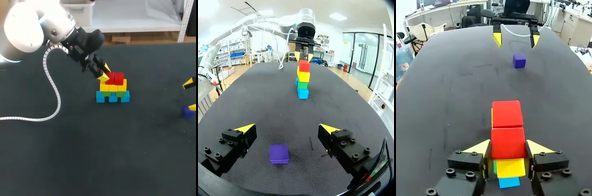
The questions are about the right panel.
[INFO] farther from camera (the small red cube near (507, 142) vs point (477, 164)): The small red cube near (507, 142).
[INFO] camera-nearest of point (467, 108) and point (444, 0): Point (467, 108).
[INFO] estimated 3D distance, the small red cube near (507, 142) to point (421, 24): 182.4 cm.
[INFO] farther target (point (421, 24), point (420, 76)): Point (421, 24).
